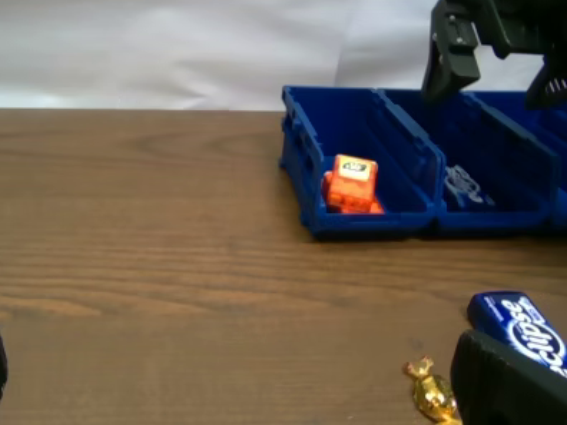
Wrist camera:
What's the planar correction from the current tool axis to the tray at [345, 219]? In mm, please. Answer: right 85 millimetres, then down 116 millimetres
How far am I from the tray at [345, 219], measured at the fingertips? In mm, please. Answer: 292 millimetres
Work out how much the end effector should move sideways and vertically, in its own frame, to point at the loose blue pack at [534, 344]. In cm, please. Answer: right 18.4 centimetres, then down 13.8 centimetres
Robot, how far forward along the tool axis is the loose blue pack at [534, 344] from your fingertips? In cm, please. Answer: 15.0 centimetres
